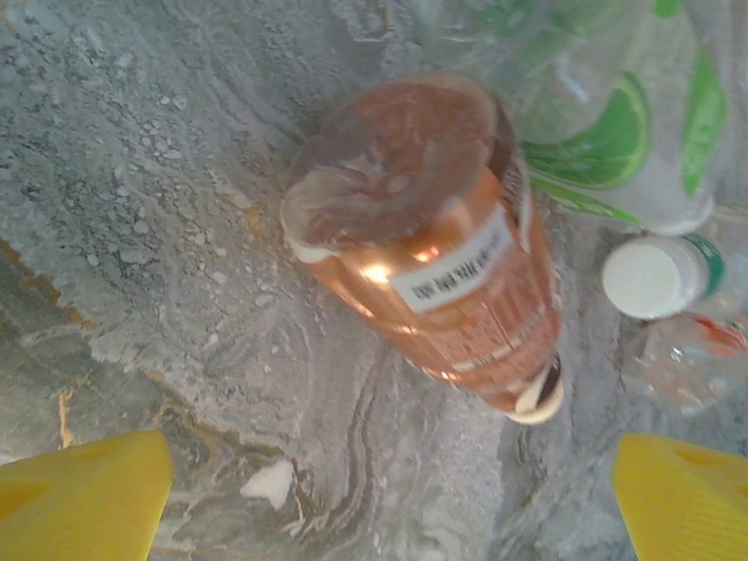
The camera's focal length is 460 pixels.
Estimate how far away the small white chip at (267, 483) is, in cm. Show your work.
Actual size ≈ 1.5 cm
Edge pixels: (262, 497), (277, 460)
Size in pixels = √((277 − 262)² + (497 − 460)²) = 40 px
Depth = focal length × actual size ÷ size in pixels = 460 × 1.5 ÷ 40 = 17.2 cm
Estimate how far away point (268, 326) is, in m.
0.144
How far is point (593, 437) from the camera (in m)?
0.327
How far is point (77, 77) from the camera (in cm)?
9.7
